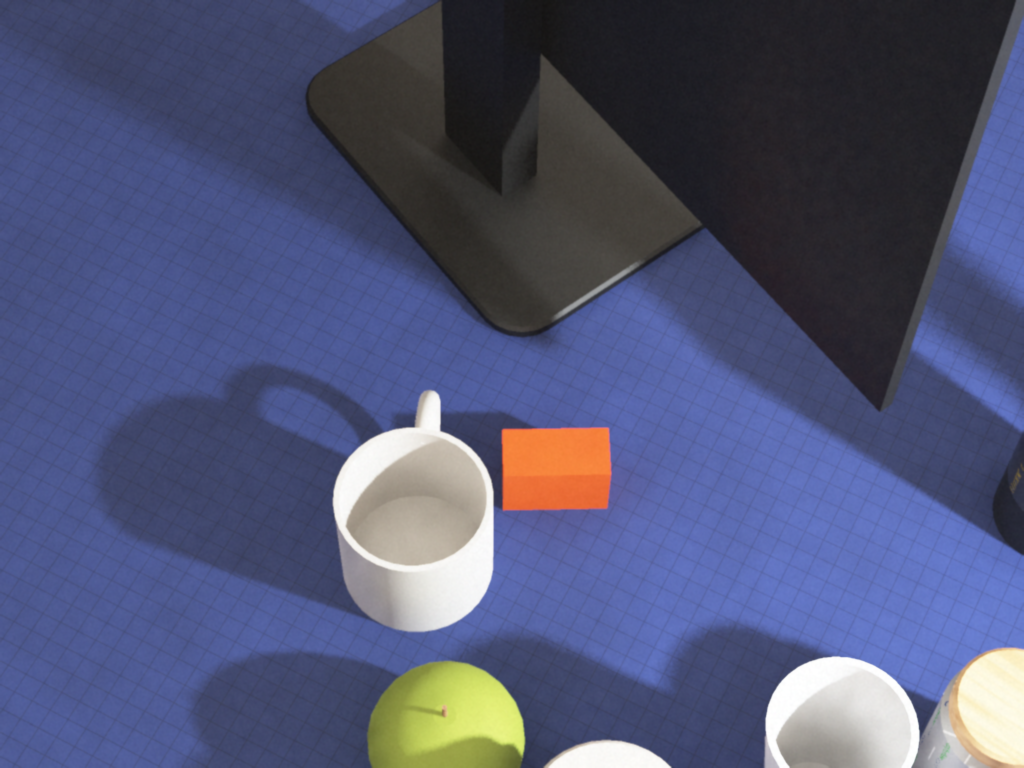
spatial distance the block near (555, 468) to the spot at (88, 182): 0.3 metres
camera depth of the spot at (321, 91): 1.3 metres
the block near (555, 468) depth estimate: 1.1 metres
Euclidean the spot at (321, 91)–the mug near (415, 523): 0.3 metres
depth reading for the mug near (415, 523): 1.2 metres
